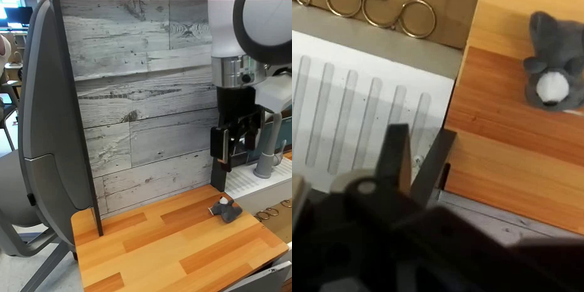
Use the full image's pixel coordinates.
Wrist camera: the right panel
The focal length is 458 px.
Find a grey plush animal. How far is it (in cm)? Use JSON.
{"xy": [563, 57], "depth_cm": 28.3}
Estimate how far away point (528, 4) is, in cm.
29.4
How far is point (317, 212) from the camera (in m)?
0.112
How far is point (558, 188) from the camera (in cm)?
31.9
